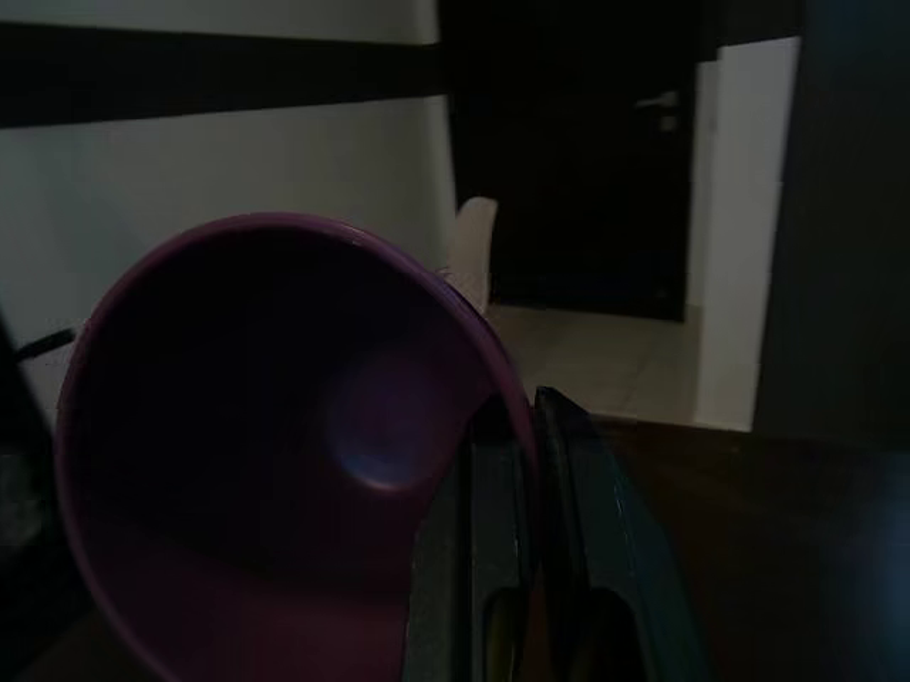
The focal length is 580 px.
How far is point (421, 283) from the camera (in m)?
0.09
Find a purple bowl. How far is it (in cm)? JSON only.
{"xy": [276, 384], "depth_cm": 13.7}
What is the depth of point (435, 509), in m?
0.08
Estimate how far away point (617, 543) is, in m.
0.07
